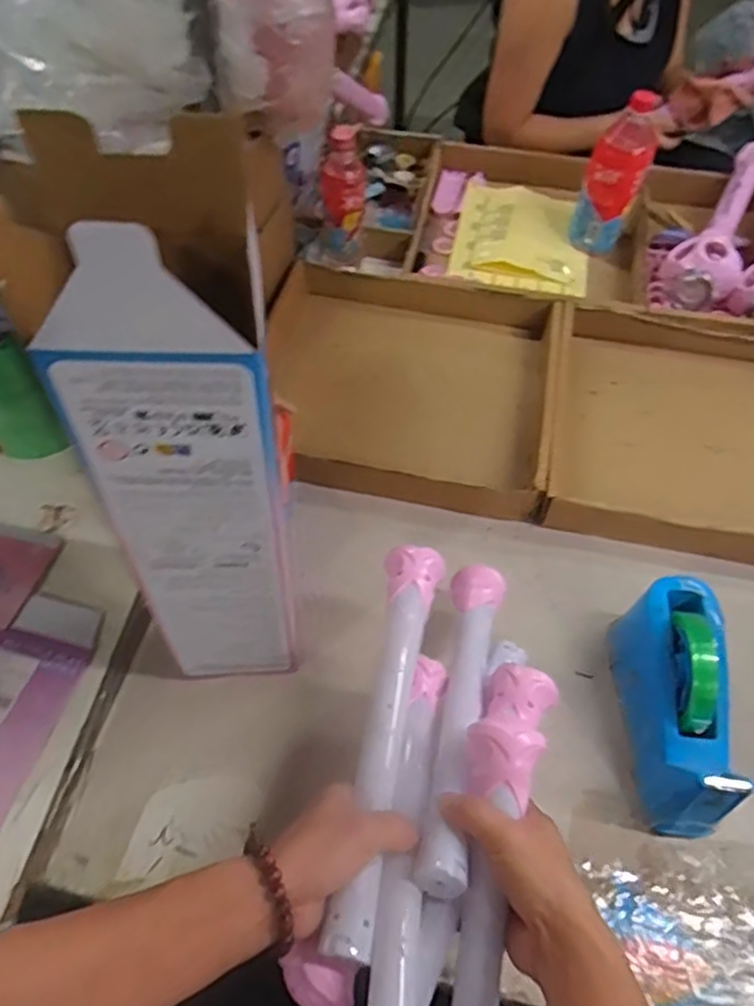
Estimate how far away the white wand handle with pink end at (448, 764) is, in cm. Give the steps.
Opposite edges: (480, 566), (436, 898)
Actual span ≈ 26.9 cm
Span in pixels = √((480 - 436)² + (898 - 566)²) = 335 px
Focal length ≈ 670 px
Distance from the camera = focal length · actual span / span in pixels = 670 · 26.9 / 335 = 53.8 cm
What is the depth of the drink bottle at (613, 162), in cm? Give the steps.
Opposite edges: (651, 91), (578, 251)
Actual span ≈ 25.7 cm
Span in pixels = √((651 - 578)² + (251 - 91)²) = 176 px
Distance from the camera = focal length · actual span / span in pixels = 670 · 25.7 / 176 = 97.8 cm
